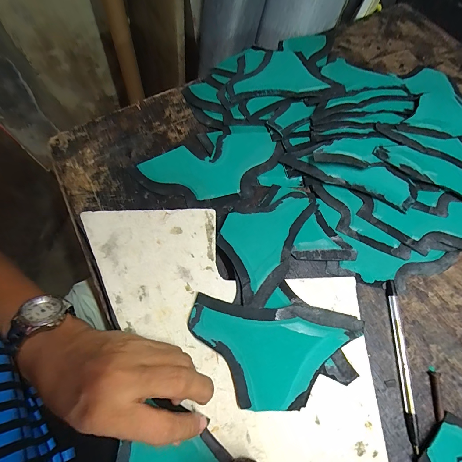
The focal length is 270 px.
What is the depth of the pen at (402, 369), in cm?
25.3
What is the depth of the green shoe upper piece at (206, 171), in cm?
33.1
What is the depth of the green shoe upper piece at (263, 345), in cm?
23.2
